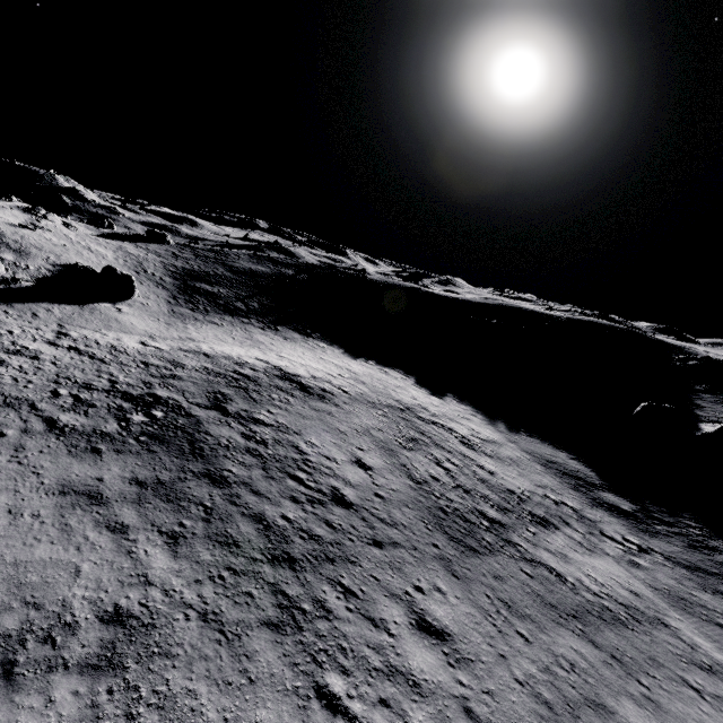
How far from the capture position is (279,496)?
570 inches

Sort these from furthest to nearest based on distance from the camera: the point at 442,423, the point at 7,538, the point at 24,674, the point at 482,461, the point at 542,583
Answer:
the point at 442,423, the point at 482,461, the point at 542,583, the point at 7,538, the point at 24,674

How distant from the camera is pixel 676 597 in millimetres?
15258

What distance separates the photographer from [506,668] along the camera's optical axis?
10469 mm

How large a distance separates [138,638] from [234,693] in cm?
271

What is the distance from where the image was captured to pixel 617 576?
616 inches

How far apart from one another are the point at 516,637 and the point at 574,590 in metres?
4.22

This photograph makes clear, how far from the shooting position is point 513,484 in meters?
20.5

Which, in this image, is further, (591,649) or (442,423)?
(442,423)

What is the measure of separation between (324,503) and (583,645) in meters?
9.93

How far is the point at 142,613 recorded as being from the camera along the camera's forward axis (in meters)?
9.32

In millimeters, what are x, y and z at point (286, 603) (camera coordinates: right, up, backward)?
(-2195, -7080, -10562)

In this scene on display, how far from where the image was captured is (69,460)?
44.2ft

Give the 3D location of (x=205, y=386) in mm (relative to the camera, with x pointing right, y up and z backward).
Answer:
(-9251, -1503, -21375)

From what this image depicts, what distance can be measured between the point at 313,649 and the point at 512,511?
12.1 m

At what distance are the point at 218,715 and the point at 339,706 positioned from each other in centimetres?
272

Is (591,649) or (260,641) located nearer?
(260,641)

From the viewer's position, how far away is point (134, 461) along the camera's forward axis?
46.9 ft

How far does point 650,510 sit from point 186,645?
24555 millimetres

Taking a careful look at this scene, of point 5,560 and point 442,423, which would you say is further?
point 442,423

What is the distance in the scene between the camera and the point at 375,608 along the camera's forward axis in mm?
11148

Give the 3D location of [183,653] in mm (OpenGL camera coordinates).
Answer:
(-4299, -7056, -8734)

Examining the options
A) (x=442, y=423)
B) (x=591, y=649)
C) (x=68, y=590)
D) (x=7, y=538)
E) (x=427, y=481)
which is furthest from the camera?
(x=442, y=423)
